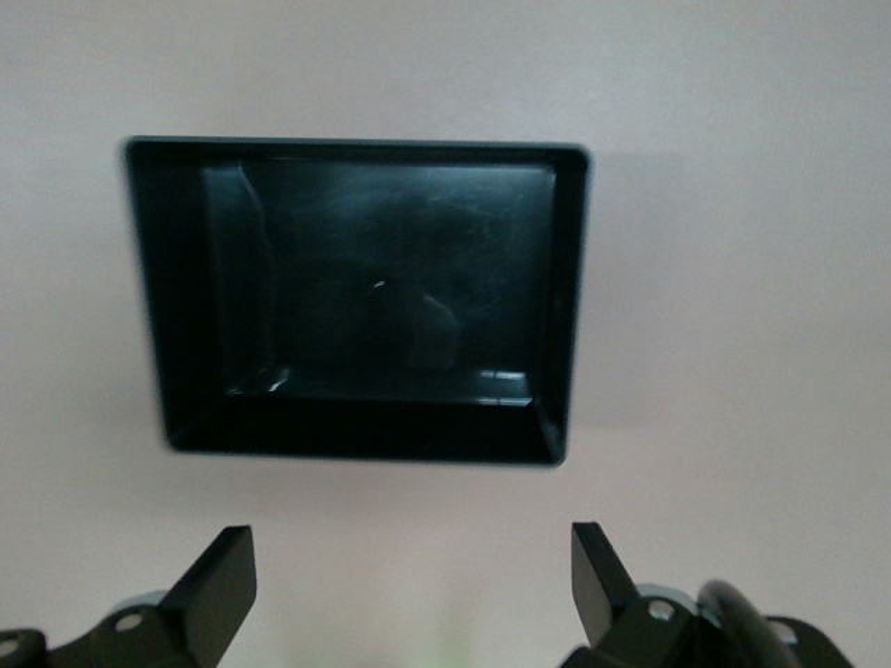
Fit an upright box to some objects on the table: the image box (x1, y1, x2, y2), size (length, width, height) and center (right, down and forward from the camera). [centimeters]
1. black plastic tray: [127, 138, 589, 463]; [34.4, 25.5, 7.7]; [-6.2, -2.7, 45.4] cm

